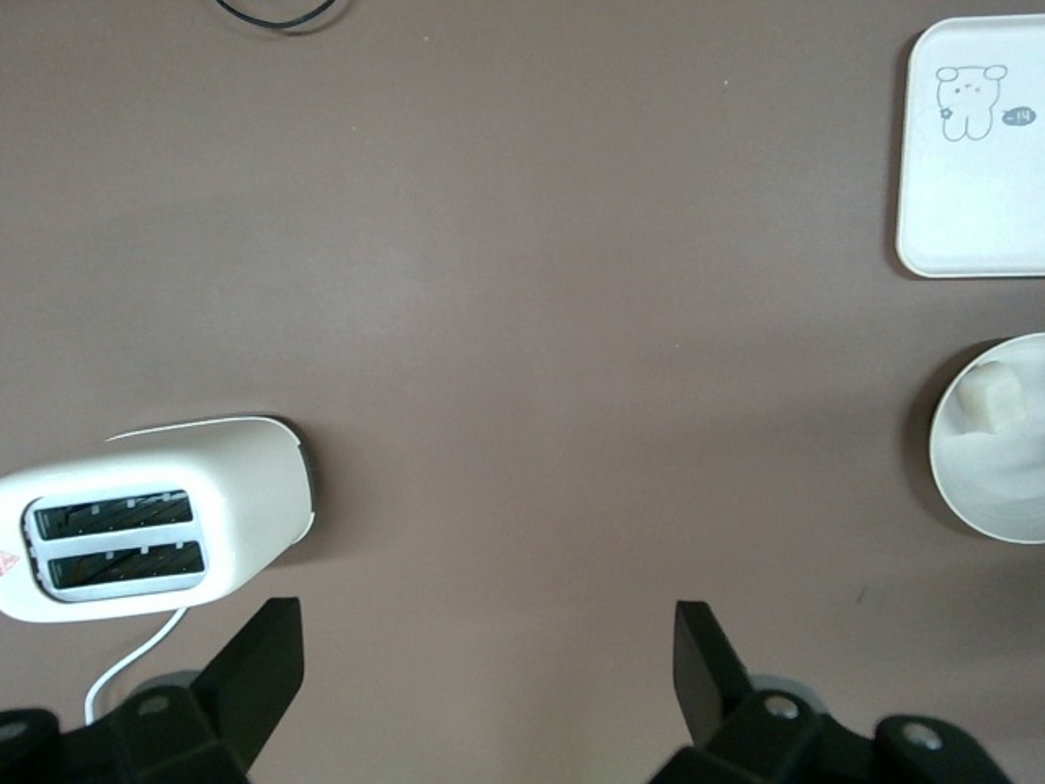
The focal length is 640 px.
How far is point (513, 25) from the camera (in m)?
0.571
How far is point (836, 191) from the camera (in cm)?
57.8
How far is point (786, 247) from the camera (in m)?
0.587
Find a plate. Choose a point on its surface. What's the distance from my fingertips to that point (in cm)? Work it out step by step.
Where the fingertips would meet: pixel (487, 638), depth ~ 16.4 cm
Plate: pixel (988, 474), depth ~ 60.1 cm
Forward = object depth - fingertip depth = 60.1 - 16.4 = 43.7 cm
Right of the fingertips ~ 45.2 cm
Down from the fingertips ~ 1.0 cm
Total distance = sqrt(forward**2 + right**2 + down**2) = sqrt(43.7**2 + 45.2**2 + 1.0**2) = 62.9 cm
